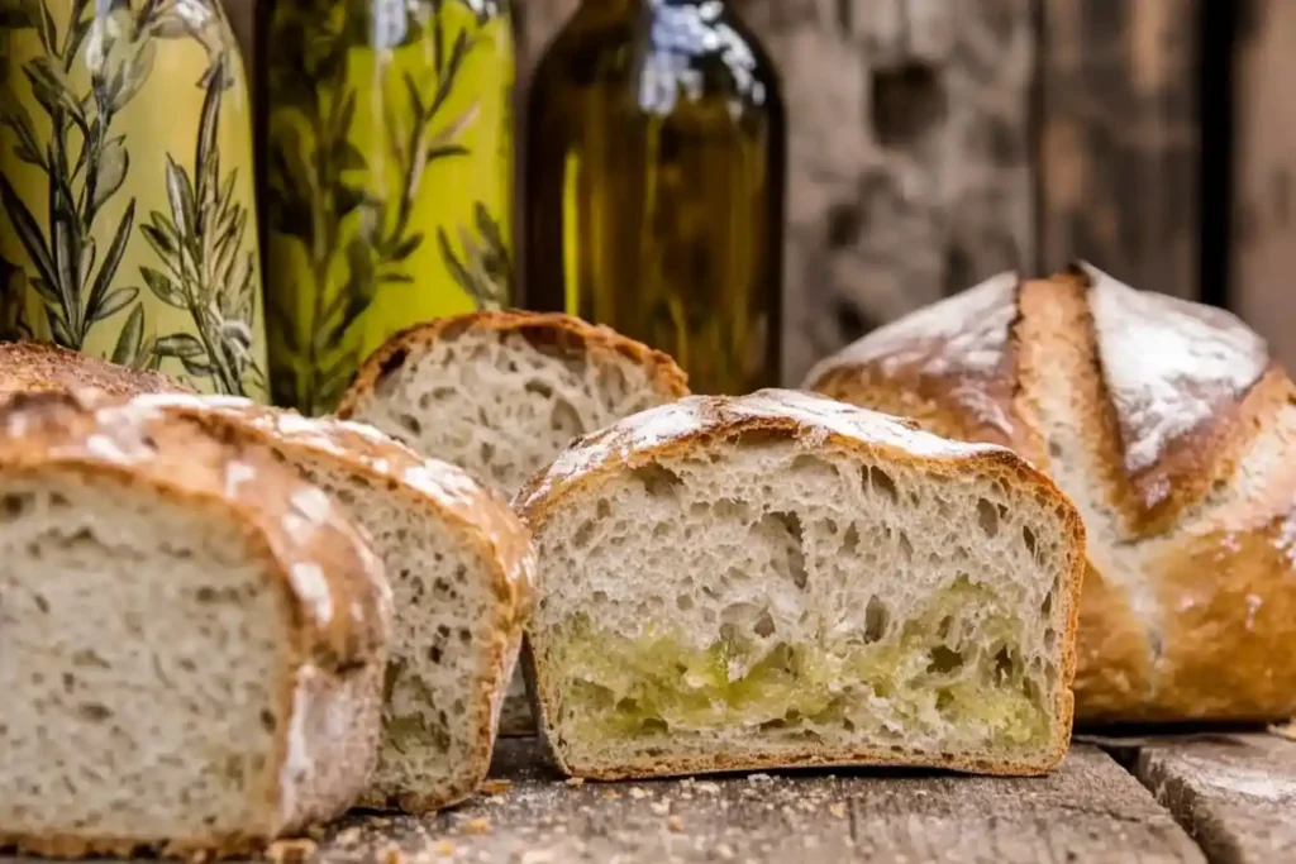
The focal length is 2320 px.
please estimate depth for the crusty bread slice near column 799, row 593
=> It's about 51.4 cm away.
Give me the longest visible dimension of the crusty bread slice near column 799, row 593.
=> It's about 11.8 cm long.
